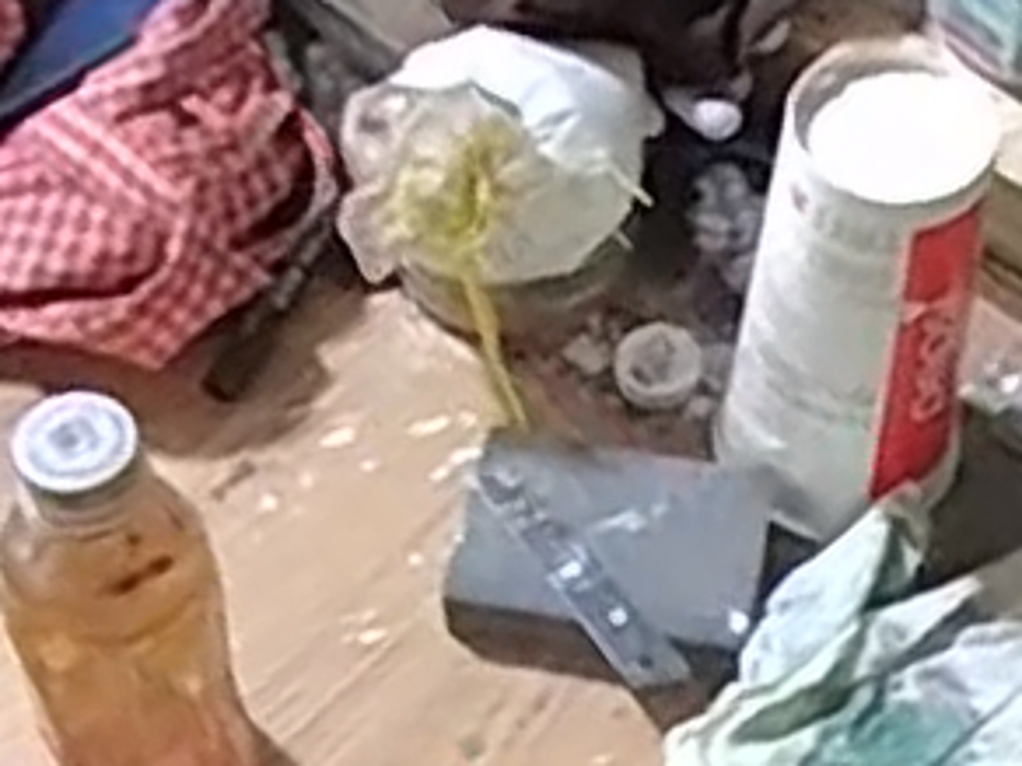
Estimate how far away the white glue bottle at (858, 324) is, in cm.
66.1
